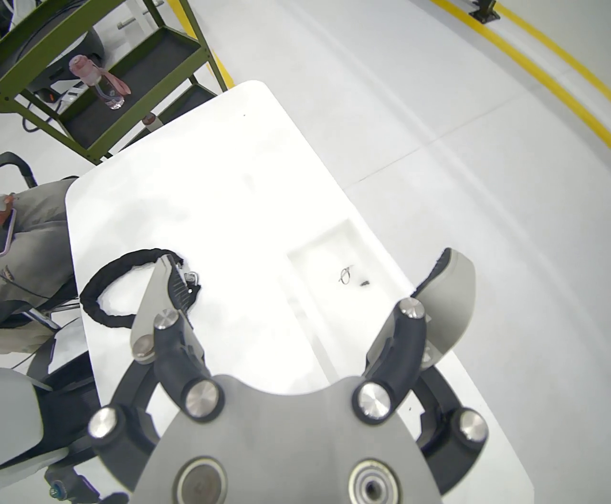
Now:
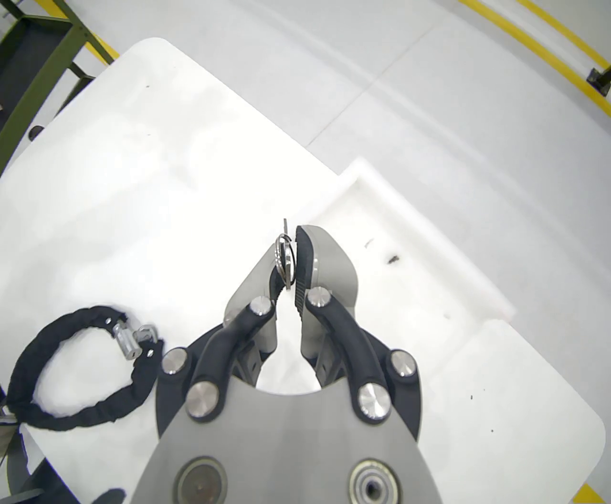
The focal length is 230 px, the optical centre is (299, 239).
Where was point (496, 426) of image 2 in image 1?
hidden
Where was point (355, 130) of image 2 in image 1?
[404, 178]
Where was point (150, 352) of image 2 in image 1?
[190, 290]
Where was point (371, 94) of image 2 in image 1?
[428, 151]
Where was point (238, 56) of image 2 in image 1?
[322, 95]
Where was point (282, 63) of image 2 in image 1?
[357, 108]
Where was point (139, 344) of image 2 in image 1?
[186, 282]
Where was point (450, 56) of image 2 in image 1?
[516, 132]
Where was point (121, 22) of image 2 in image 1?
[237, 47]
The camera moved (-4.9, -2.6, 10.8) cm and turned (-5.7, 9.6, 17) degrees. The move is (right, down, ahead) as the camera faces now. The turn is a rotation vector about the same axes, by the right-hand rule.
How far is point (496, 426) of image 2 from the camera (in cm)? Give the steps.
Match in image 1: hidden, so can't triangulate
Estimated depth ≈ 25.9 cm
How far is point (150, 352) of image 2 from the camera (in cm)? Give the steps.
Match in image 1: (190, 290)
Lens distortion: too large to triangulate
Estimated depth ≈ 28.4 cm
